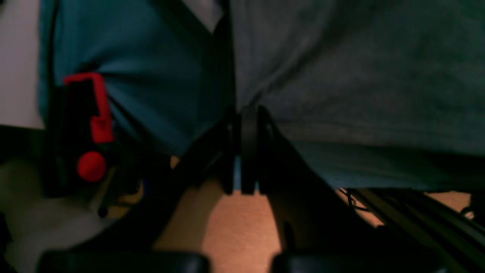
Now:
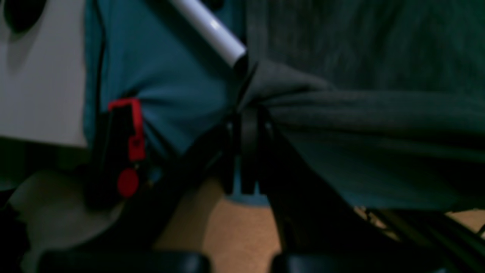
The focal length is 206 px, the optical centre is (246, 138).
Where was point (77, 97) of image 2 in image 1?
[29, 72]
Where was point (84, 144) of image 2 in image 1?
[40, 125]
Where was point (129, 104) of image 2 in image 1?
[90, 80]
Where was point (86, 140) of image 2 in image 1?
[42, 120]
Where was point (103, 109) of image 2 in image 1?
[58, 84]
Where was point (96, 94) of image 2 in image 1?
[49, 68]
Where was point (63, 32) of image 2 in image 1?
out of view
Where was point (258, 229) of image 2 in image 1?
[244, 213]
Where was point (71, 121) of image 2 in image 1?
[23, 100]
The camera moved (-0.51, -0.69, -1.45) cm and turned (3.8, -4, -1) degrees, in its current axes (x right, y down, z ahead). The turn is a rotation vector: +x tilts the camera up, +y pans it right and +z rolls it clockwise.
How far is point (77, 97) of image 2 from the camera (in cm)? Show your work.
Same point in image 1: (29, 72)
Lens distortion: too large to triangulate
Depth ≈ 20.8 cm
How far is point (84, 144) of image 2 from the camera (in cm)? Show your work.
Same point in image 1: (40, 125)
Lens distortion: small
With the camera's turn undone = (40, 125) rotated by (-3.8, 4, 1) degrees = (67, 136)
Parallax in x = 67 − 84 = -17 px
Pixels from centre = 67 − 246 = -179 px
Depth = (focal length × move right − pixels from centre × move ahead) / parallax = (206 × (-0.51) − (-179) × (-1.45)) / (-17) = (-105.06 − 259.55) / (-17) = -364.61 / (-17) = 21.4 cm
